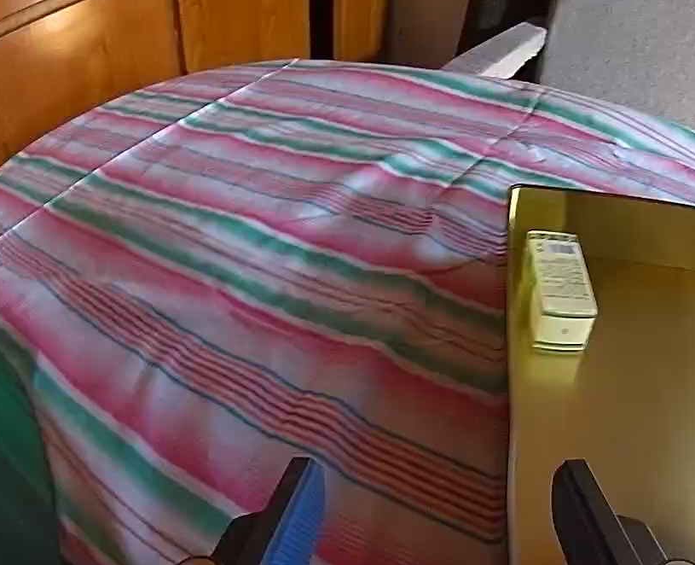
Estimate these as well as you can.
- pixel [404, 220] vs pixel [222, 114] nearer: pixel [404, 220]
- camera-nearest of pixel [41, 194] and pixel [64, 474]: pixel [64, 474]
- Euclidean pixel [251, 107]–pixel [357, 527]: 48 cm
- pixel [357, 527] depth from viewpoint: 21 cm
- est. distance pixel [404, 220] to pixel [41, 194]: 37 cm
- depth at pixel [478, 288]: 32 cm
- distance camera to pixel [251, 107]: 57 cm
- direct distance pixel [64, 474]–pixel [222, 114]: 43 cm
